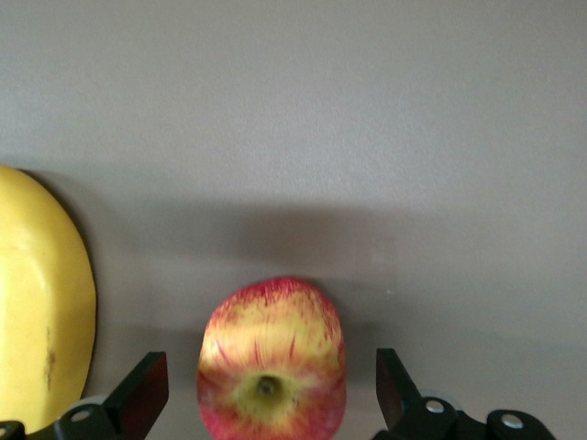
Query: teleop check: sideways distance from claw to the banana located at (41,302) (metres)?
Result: 0.110m to the left.
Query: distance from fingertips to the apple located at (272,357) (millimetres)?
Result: Approx. 30mm.
